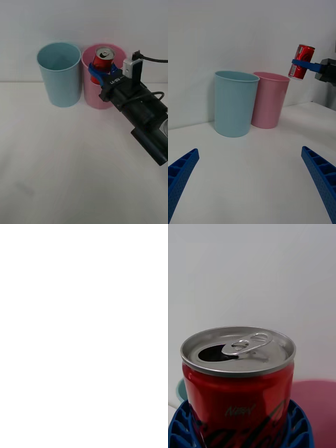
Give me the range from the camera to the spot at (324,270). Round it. 27 cm or so.
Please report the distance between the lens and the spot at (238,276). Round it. Looks like 35 cm.
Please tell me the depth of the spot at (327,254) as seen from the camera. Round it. About 27 cm from the camera.
